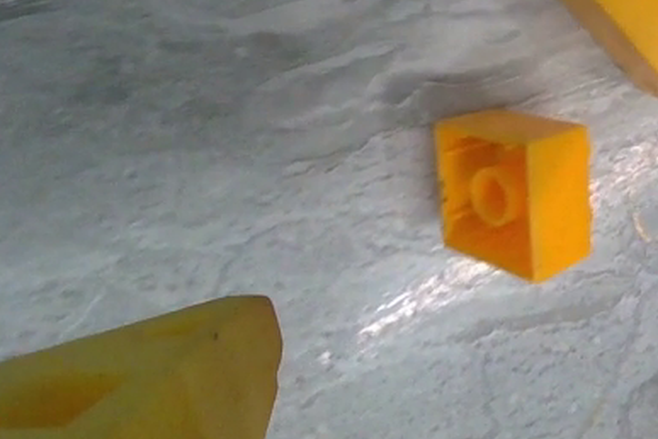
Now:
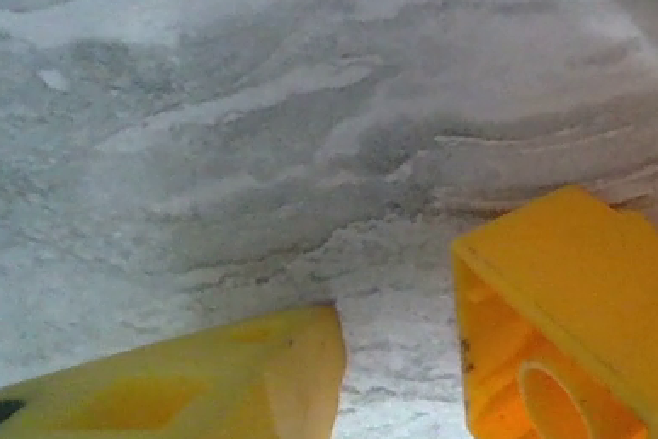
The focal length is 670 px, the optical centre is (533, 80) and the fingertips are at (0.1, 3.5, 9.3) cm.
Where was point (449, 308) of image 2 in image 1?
[429, 186]
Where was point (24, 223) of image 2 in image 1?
[209, 134]
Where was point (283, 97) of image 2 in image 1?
[350, 61]
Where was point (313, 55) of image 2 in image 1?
[366, 39]
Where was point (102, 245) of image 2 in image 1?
[247, 147]
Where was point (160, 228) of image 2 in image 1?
[280, 137]
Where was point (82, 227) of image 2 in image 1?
[239, 136]
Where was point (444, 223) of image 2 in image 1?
[427, 133]
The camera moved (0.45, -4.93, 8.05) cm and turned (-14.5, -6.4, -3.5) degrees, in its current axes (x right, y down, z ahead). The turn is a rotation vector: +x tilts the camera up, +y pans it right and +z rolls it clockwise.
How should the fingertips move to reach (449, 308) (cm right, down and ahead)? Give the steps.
In image 1: (429, 186)
Lens distortion: small
With the camera's turn undone = (429, 186) rotated by (14.5, 6.4, 3.5) degrees = (504, 11)
Disparity in y = 11 - 308 = -297 px
Pixels from centre = 11 - 80 = -69 px
Depth = (focal length * move down - pixels from centre * move ahead) / disparity = (670 * (-4.93) - (-69) * 8.05) / (-297) = (-3303.1 - (-555.45)) / (-297) = -2747.65 / (-297) = 9.3 cm
Right of the camera = (x - centre x) * depth / focal length = (449 - 533) * 9.3 / 670 = -1.2 cm
Down from the camera = (y - centre y) * depth / focal length = (308 - 80) * 9.3 / 670 = 3.2 cm
From the fingertips = (right, down, depth) - fingertips = (-1.2, 3.2, 9.3) - (0.1, 3.5, 9.3) = (-1.3, -0.3, 0.0) cm
Would closing now pinch that exact spot? yes
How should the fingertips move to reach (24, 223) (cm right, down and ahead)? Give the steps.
In image 1: (209, 134)
Lens distortion: small
With the camera's turn undone = (209, 134) rotated by (14.5, 6.4, 3.5) degrees = (296, -53)
Disparity in y = -53 - 223 = -276 px
Pixels from centre = -53 - 80 = -133 px
Depth = (focal length * move down - pixels from centre * move ahead) / disparity = (670 * (-4.93) - (-133) * 8.05) / (-276) = (-3303.1 - (-1070.65)) / (-276) = -2232.45 / (-276) = 8.1 cm
Right of the camera = (x - centre x) * depth / focal length = (24 - 533) * 8.1 / 670 = -6.2 cm
Down from the camera = (y - centre y) * depth / focal length = (223 - 80) * 8.1 / 670 = 1.7 cm
From the fingertips = (right, down, depth) - fingertips = (-6.2, 1.7, 8.1) - (0.1, 3.5, 9.3) = (-6.3, -1.8, -1.2) cm
Would closing now pinch that exact spot? no
